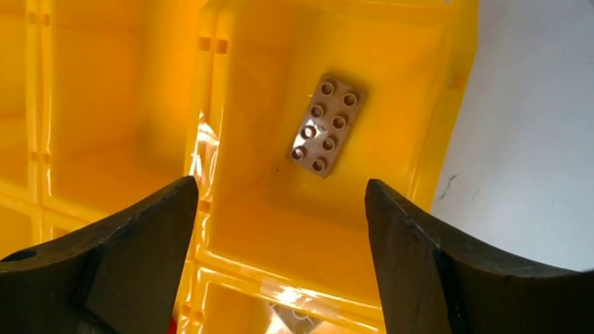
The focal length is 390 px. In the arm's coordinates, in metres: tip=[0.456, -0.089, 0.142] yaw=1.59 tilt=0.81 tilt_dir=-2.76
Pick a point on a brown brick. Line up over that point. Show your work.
Brown brick: pixel (324, 126)
Spot straight below the gripper: (351, 144)
Error right in the picture ~ -0.016 m
Error up in the picture ~ 0.013 m
Picture right, in the arm's axes = (cos(yaw), sin(yaw)) = (cos(1.59), sin(1.59)) = (-0.019, 1.000)
Picture up, in the arm's axes = (-sin(yaw), cos(yaw)) = (-1.000, -0.019)
Move = error right * picture right + error up * picture up = -0.016 * (-0.019, 1.000) + 0.013 * (-1.000, -0.019) = (-0.013, -0.016) m
New position = tip + move = (0.456, -0.089) + (-0.013, -0.016) = (0.443, -0.105) m
Length of the move = sqrt((-0.013)**2 + (-0.016)**2) = 0.021 m
Already lined up (within 0.02 m)? 0.021 >= 0.02, so no
